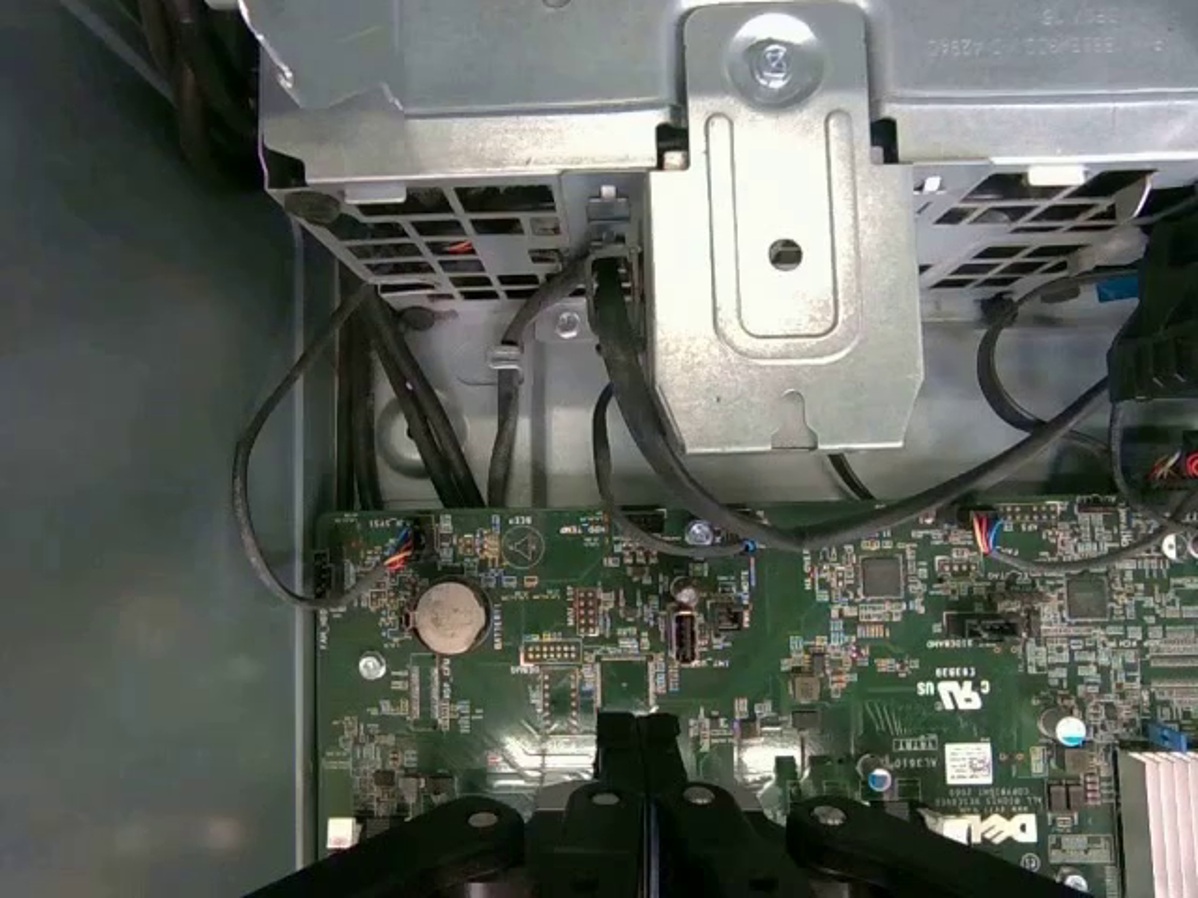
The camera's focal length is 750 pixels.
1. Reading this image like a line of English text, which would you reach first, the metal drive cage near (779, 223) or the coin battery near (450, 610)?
the coin battery
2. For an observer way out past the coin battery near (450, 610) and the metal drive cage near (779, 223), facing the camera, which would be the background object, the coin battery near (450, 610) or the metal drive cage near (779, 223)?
the metal drive cage
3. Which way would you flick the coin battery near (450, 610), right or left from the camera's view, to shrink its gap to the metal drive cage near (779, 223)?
right
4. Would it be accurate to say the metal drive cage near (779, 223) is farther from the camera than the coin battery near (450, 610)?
no
